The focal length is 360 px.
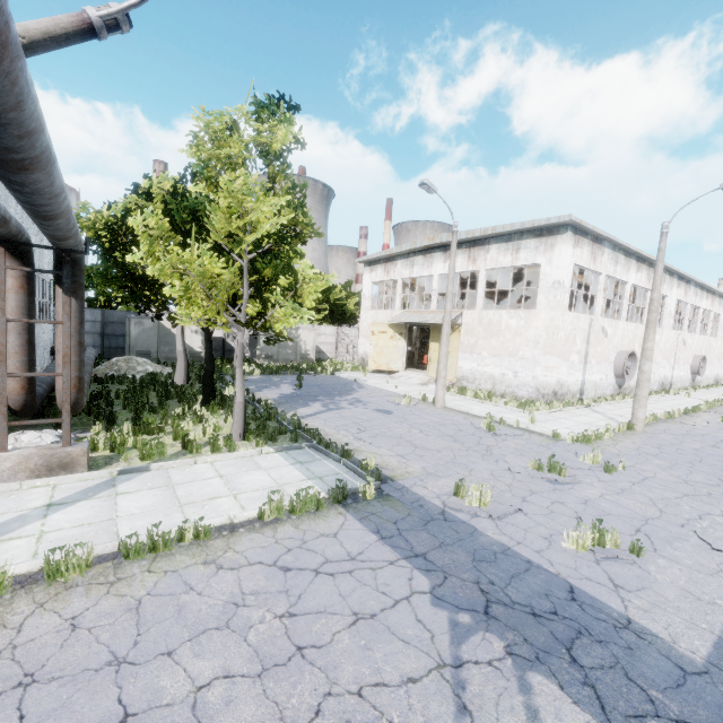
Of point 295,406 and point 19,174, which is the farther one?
point 295,406

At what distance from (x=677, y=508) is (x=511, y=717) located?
7.60m

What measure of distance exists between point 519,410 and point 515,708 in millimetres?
16219

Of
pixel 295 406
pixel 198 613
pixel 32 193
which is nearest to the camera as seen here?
pixel 32 193

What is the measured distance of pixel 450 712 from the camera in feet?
11.4

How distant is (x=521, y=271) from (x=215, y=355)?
95.7 ft

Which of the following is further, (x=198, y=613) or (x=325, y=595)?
(x=325, y=595)

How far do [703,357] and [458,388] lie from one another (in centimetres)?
3002

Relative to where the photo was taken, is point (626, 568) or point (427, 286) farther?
point (427, 286)

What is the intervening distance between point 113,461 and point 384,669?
796 centimetres

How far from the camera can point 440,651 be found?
413 centimetres

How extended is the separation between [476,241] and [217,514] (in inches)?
892

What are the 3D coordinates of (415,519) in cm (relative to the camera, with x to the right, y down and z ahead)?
(104, 306, 703)

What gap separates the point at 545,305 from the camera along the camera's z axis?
65.8 ft

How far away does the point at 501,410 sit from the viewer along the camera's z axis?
18344 millimetres

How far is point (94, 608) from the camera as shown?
4383mm

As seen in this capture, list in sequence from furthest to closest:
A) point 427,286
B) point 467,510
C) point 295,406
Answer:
point 427,286 → point 295,406 → point 467,510

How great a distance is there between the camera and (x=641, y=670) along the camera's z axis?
13.3 ft

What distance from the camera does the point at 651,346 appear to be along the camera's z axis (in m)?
15.5

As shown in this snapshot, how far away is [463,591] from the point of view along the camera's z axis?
16.8ft

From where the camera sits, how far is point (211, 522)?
20.4ft

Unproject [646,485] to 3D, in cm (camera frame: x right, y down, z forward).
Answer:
(761, 330, 964)

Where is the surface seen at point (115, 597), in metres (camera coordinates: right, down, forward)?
(-3.11, 2.98, 4.58)
